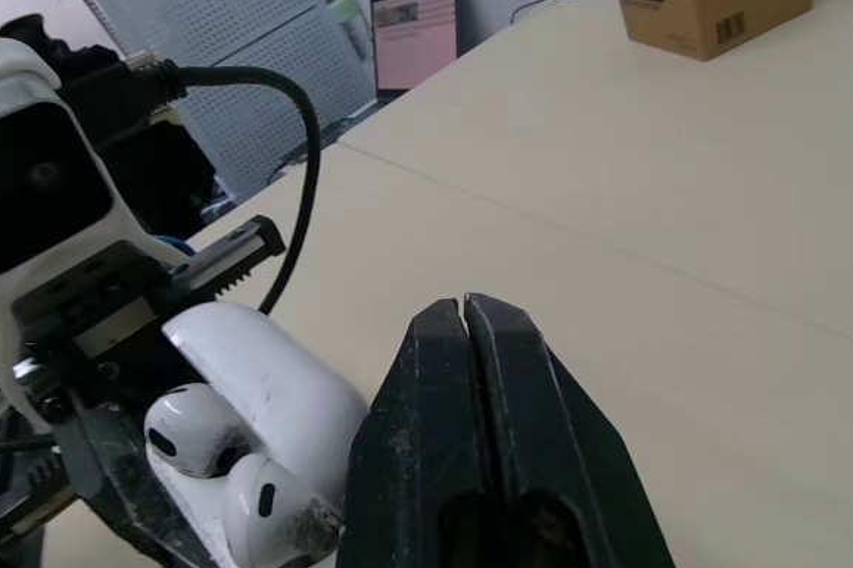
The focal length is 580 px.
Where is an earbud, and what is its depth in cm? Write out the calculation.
Location: (277, 521)
Opposite edges: (225, 488), (316, 561)
Apparent size = √((316 − 225)² + (561 − 488)²) = 117 px
Actual size ≈ 1.7 cm
Distance = focal length × actual size / apparent size = 580 × 1.7 / 117 = 8.4 cm
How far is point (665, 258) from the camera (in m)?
0.347
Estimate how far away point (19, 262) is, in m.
0.141
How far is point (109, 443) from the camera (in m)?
0.127
